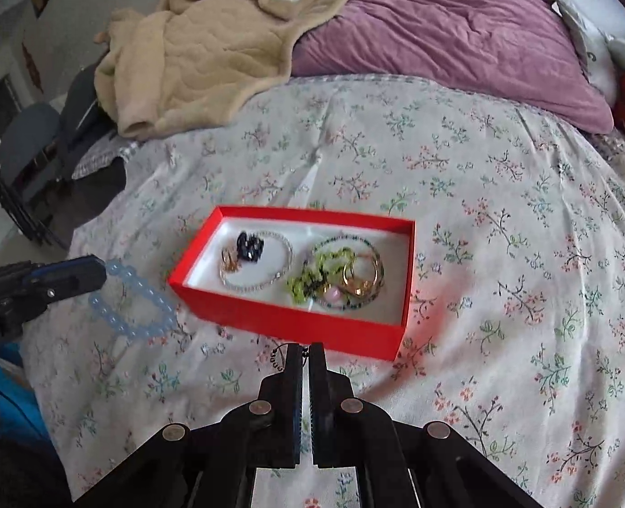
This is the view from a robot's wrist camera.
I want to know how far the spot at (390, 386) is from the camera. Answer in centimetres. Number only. 17.7
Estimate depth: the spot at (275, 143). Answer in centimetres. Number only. 41.8
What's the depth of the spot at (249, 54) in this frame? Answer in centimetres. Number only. 53.5
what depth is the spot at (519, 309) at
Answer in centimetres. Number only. 18.9
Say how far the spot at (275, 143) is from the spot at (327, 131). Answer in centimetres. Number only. 8.7
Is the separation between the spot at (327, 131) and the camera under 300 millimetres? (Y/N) N
